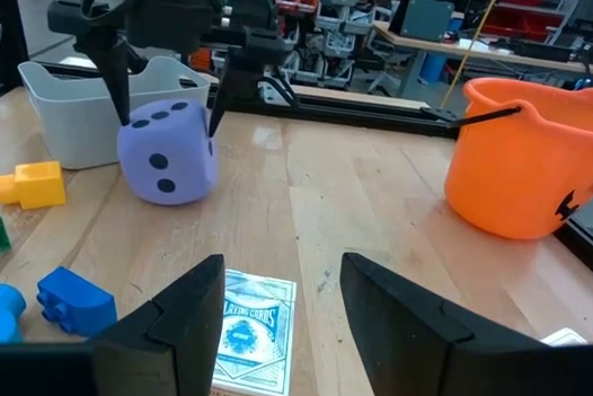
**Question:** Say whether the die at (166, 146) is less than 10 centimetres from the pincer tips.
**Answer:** no

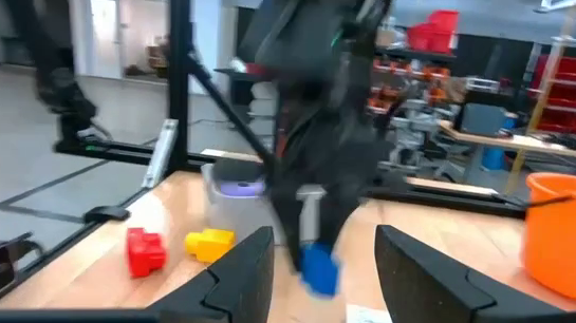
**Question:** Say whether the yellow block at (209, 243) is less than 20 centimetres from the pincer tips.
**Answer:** no

